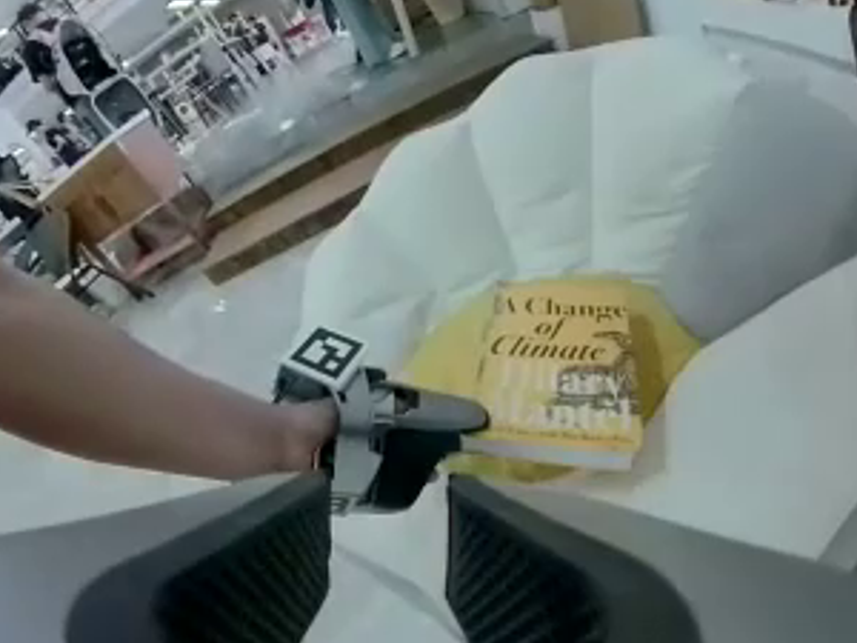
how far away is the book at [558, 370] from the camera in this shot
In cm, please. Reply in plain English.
Approximately 47.3 centimetres.
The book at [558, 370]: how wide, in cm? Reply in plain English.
Roughly 17.7 centimetres.
